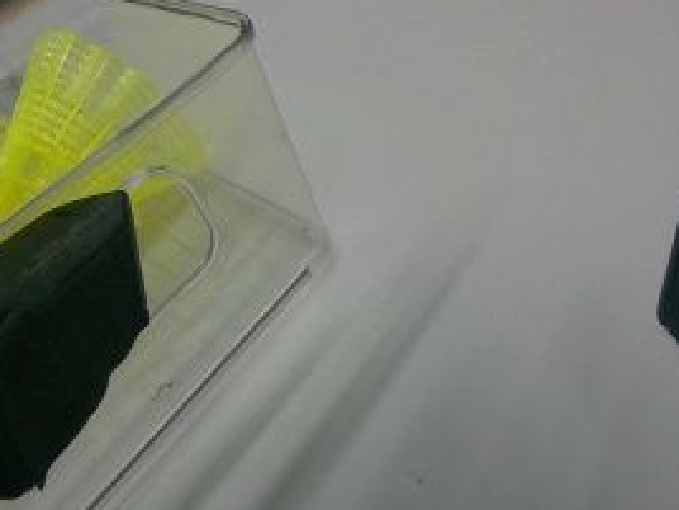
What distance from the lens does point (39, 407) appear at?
6.6 cm

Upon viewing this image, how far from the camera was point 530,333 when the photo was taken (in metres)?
0.14

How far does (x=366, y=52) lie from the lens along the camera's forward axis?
243 millimetres

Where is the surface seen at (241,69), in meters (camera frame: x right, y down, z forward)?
(-0.021, -0.040, 0.117)

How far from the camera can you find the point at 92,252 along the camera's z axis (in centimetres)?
7.5

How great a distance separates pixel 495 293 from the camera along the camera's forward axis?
15.2 cm

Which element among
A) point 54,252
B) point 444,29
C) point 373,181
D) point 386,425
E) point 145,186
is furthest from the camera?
point 444,29

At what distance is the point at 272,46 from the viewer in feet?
0.88

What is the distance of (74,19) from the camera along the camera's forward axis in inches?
7.19

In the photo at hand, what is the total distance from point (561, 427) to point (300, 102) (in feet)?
0.54

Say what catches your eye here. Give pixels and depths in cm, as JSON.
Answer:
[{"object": "bin wall", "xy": [244, 189], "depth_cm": 13.8}, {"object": "shuttlecocks", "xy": [16, 148], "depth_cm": 15.9}]

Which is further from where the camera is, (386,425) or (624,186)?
(624,186)

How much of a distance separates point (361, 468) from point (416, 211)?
82 mm

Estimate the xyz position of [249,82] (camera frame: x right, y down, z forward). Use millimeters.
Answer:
(-20, -38, 121)

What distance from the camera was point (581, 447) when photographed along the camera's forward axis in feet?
0.40

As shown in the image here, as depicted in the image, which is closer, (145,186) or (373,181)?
(145,186)

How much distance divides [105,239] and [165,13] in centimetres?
8.4

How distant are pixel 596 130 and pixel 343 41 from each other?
0.414 ft
